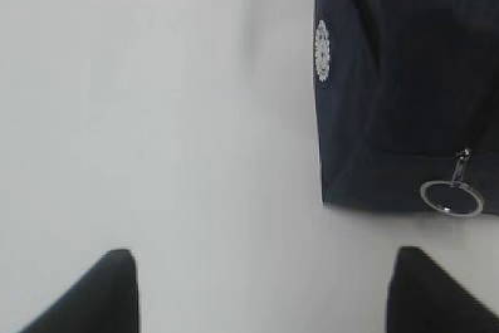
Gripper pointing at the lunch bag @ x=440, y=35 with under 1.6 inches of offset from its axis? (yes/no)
no

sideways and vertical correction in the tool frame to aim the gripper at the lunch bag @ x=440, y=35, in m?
right 0.065 and up 0.024

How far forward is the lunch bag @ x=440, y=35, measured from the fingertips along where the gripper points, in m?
0.119

